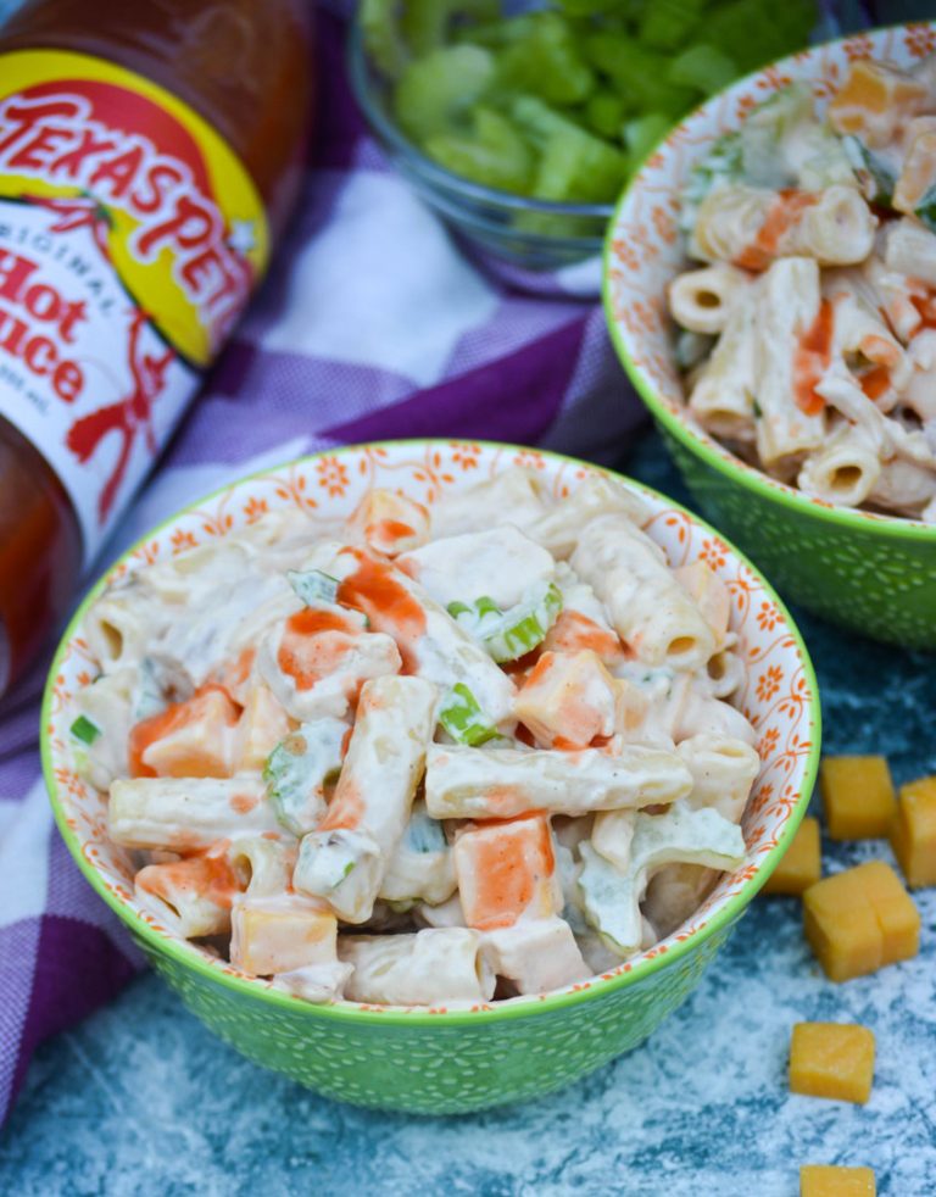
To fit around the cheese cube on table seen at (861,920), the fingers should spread 1.7 centimetres.
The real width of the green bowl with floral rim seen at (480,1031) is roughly 10.8 centimetres.
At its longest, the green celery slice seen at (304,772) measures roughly 1.7 centimetres.
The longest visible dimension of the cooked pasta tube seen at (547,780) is 3.9 centimetres.
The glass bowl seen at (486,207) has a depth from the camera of 49.6 centimetres.
